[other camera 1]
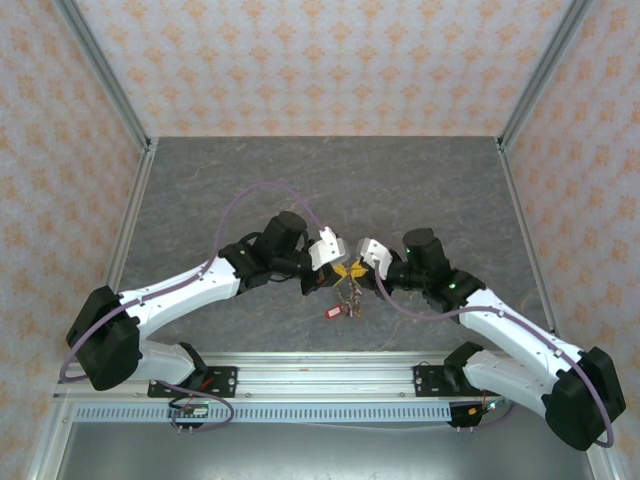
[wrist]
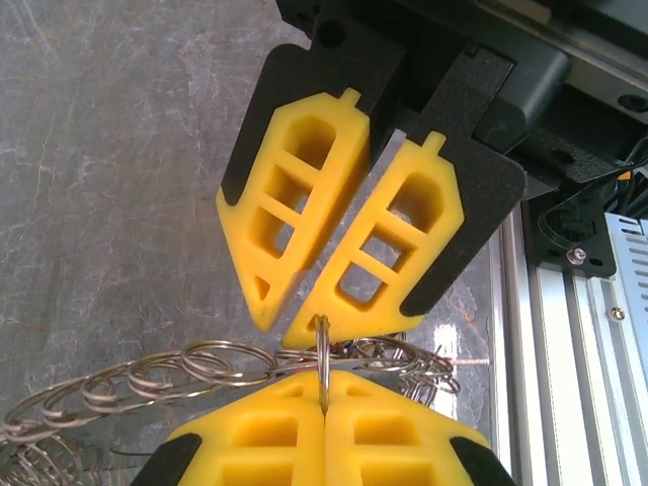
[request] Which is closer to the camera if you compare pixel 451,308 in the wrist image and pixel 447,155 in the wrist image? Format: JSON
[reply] {"value": "pixel 447,155 in the wrist image"}
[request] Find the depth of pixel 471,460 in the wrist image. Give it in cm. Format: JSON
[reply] {"value_cm": 5.7}
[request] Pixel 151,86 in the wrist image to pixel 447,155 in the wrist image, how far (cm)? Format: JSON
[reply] {"value_cm": 36.8}
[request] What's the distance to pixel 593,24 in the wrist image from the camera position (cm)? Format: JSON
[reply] {"value_cm": 7.8}
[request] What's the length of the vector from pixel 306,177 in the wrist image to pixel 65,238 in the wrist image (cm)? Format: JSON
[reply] {"value_cm": 26.5}
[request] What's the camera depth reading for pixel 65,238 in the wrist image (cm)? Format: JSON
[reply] {"value_cm": 28.6}
